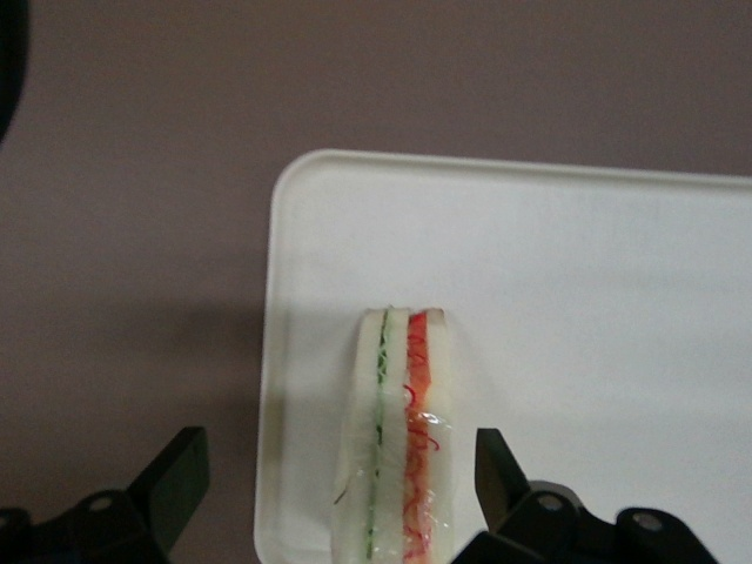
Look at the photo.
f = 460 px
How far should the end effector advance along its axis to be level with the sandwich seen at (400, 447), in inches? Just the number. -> 1.5
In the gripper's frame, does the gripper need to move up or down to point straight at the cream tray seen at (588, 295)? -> up
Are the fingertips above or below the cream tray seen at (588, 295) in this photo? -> below
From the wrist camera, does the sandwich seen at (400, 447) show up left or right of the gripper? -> right
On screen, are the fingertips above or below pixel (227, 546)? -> above
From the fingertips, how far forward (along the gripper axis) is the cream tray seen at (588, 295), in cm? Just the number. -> 12.0
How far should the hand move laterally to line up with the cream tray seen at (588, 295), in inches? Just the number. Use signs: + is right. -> 5.5
